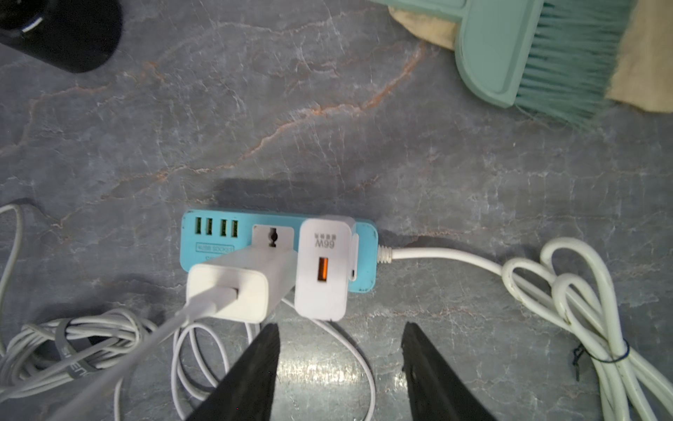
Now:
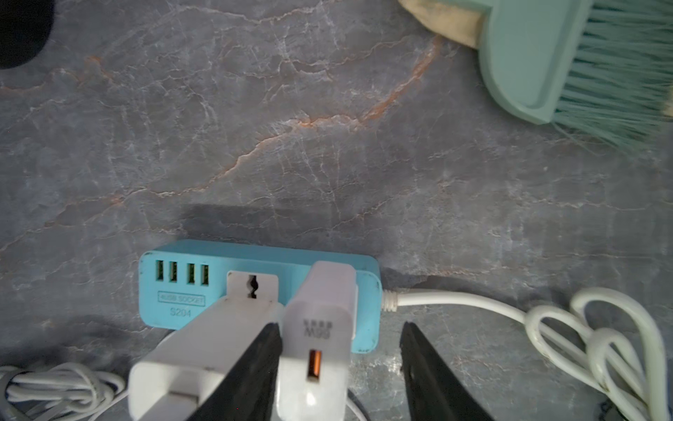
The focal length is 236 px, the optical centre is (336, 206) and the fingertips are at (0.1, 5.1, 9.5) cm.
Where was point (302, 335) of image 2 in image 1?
[313, 245]
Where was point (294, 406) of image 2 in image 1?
[308, 302]
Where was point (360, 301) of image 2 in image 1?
[359, 247]
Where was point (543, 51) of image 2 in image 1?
[504, 49]
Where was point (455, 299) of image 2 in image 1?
[442, 253]
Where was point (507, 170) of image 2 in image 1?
[482, 146]
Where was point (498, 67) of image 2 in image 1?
[469, 61]
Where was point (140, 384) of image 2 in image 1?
[194, 280]
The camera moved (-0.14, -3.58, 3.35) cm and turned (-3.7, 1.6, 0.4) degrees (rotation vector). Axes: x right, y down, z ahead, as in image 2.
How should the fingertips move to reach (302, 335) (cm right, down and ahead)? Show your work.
Same point in image 1: (313, 245)
Lens distortion: small
With the camera's turn undone = (313, 245) rotated by (3.7, -1.6, -0.4) degrees = (307, 230)
Shift in y = 230 − 335 = -105 px
Pixels from centre = 230 − 206 = 24 px
Depth = (focal length × move down − pixels from centre × move ahead) / shift = (236 × (-3.58) − 24 × 3.35) / (-105) = (-844.88 − 80.4) / (-105) = -925.28 / (-105) = 8.8 cm
Right of the camera ≈ -1.3 cm
Down from the camera ≈ 4.5 cm
From the fingertips = (right, down, depth) − fingertips = (-1.3, 4.5, 8.8) − (0.1, 5.1, 9.5) = (-1.4, -0.6, -0.7) cm
Would the fingertips close on that exact spot? yes
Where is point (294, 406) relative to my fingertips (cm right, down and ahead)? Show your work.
Same point in image 1: (308, 302)
Lens distortion: small
With the camera's turn undone = (308, 302) rotated by (3.7, -1.6, -0.4) degrees = (303, 285)
Shift in y = 285 − 406 = -121 px
Pixels from centre = 285 − 206 = 79 px
Depth = (focal length × move down − pixels from centre × move ahead) / shift = (236 × (-3.58) − 79 × 3.35) / (-121) = (-844.88 − 264.65) / (-121) = -1109.53 / (-121) = 9.2 cm
Right of the camera ≈ -1.6 cm
Down from the camera ≈ 7.3 cm
From the fingertips = (right, down, depth) − fingertips = (-1.6, 7.3, 9.2) − (0.1, 5.1, 9.5) = (-1.7, 2.2, -0.3) cm
Would the fingertips close on that exact spot? no
